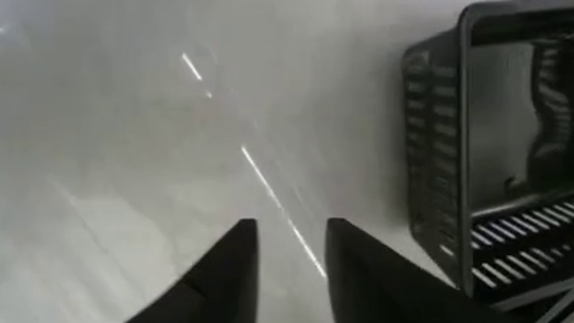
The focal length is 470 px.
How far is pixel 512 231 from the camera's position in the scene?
0.752 ft

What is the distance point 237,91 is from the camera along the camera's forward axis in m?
0.18

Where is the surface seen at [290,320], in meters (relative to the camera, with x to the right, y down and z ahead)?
(0.001, 0.071, 0.208)

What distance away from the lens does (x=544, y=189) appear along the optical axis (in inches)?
9.74

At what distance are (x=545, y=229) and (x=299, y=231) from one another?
12.2cm

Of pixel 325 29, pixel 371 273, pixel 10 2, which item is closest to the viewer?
pixel 371 273

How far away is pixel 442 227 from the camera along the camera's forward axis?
0.19m

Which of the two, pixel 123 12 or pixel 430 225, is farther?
pixel 430 225

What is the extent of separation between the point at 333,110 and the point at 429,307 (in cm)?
14.0

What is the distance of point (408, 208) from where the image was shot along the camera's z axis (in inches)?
8.63

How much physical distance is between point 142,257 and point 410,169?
0.12m

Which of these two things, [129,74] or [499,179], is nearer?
[129,74]

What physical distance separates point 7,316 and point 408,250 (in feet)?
0.56

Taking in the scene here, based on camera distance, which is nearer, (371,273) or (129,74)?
(371,273)

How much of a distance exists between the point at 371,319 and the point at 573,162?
0.22m

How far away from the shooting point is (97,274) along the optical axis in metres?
0.17

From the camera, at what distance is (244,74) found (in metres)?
0.18

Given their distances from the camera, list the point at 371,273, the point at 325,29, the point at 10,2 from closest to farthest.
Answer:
the point at 371,273 → the point at 10,2 → the point at 325,29

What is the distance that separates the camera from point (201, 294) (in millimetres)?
68

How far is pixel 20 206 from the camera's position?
16.1 cm

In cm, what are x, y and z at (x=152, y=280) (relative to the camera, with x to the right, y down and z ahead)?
(-5.3, 4.7, 18.3)

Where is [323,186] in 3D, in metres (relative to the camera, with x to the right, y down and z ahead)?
(0.016, 0.011, 0.204)

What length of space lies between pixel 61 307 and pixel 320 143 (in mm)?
121
